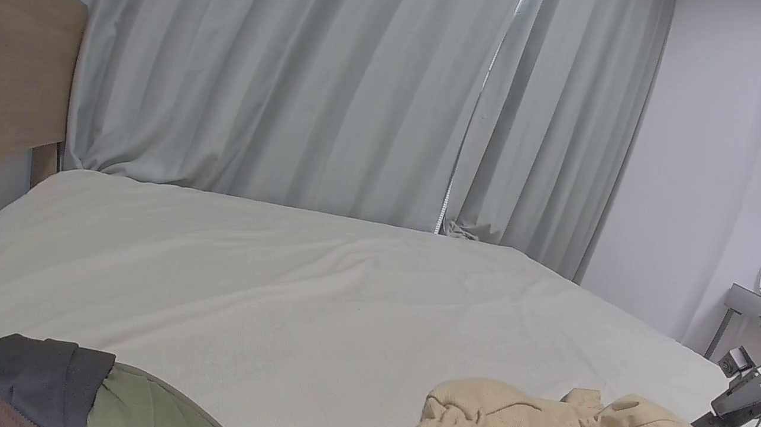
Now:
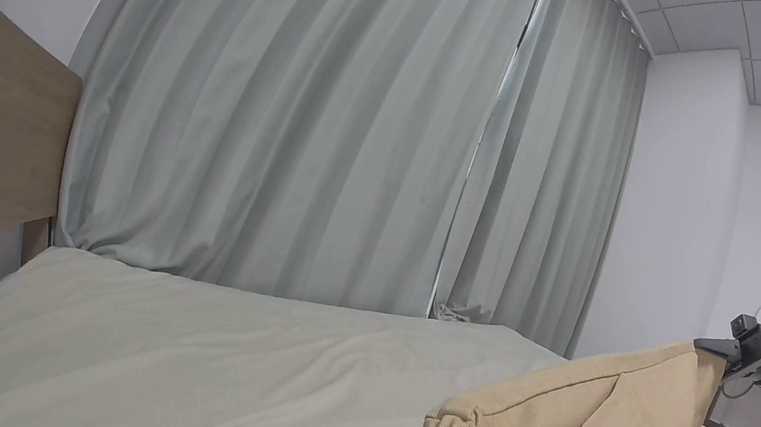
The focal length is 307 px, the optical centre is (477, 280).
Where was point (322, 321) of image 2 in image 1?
[332, 226]
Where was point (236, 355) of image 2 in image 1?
[247, 246]
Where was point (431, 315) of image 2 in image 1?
[440, 231]
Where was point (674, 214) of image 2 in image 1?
[692, 152]
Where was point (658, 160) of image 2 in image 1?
[680, 95]
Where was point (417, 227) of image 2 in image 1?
[429, 140]
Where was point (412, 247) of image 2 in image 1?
[423, 160]
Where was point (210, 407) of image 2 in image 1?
[220, 284]
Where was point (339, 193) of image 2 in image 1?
[350, 102]
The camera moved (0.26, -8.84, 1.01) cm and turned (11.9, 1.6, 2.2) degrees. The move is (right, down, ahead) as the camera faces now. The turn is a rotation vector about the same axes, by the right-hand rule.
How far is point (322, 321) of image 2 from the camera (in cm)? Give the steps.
Same point in image 1: (332, 226)
Lens distortion: too large to triangulate
Depth ~ 86.4 cm
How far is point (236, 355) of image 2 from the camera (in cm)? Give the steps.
Same point in image 1: (247, 246)
Lens distortion: too large to triangulate
Depth ~ 49.0 cm
